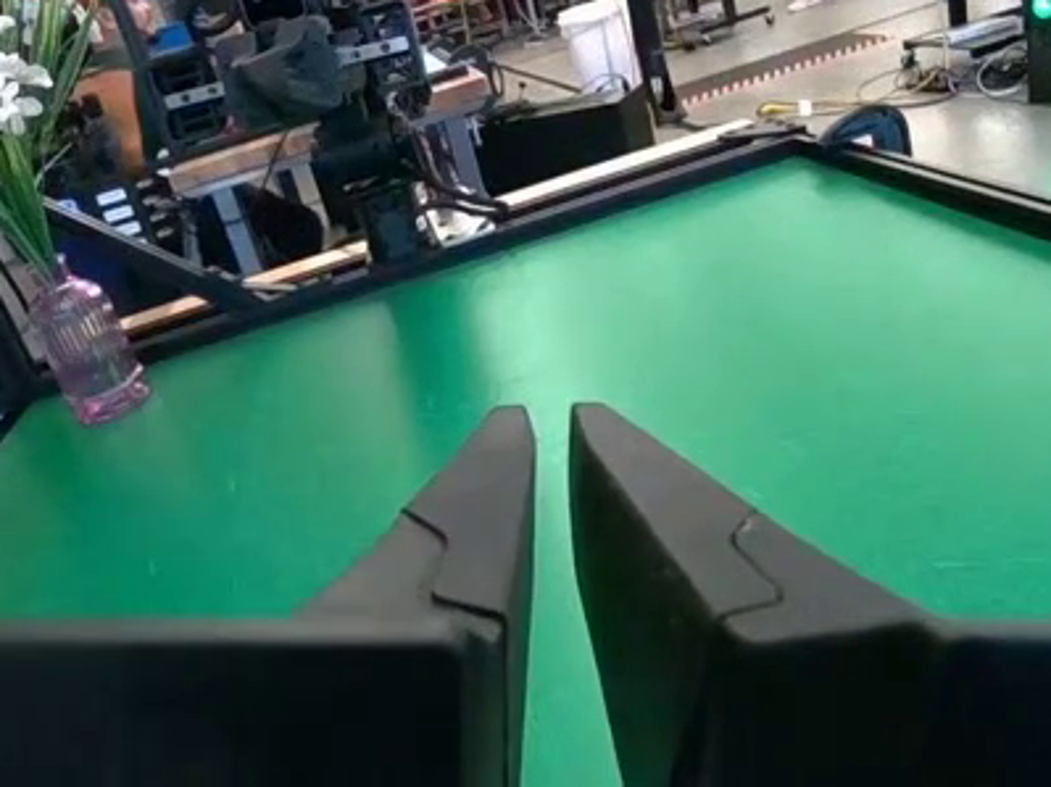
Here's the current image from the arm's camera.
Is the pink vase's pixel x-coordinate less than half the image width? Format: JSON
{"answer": "yes"}
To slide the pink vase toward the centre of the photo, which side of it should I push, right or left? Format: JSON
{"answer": "left"}
